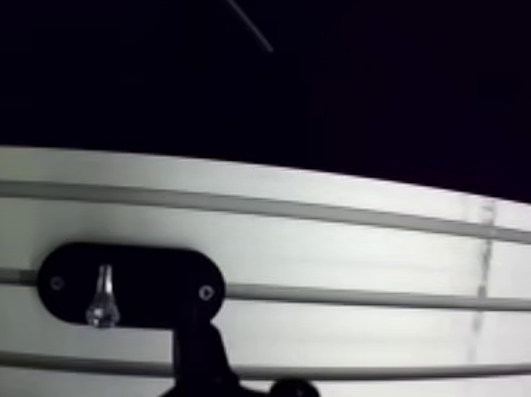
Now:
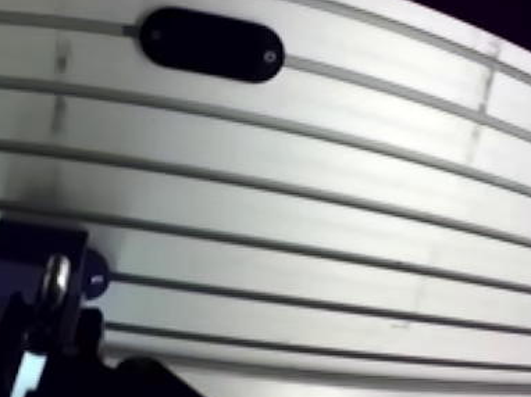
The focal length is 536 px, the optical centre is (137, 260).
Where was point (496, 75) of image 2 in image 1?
[494, 246]
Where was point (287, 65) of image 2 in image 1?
[229, 297]
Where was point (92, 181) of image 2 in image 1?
out of view
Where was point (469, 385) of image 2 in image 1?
out of view
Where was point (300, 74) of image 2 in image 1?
[250, 305]
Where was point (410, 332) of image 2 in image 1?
out of view
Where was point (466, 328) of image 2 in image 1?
out of view
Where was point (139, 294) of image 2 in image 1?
out of view
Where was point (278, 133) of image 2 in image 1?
hidden
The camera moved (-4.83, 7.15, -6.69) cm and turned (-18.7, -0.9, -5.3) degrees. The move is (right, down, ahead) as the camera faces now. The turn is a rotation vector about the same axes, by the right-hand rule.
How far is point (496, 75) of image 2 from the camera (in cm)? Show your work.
In image 1: (494, 246)
Lens distortion: too large to triangulate
Estimated depth ≈ 35.5 cm
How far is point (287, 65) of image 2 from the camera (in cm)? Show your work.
In image 1: (229, 297)
Lens distortion: too large to triangulate
Estimated depth ≈ 36.8 cm
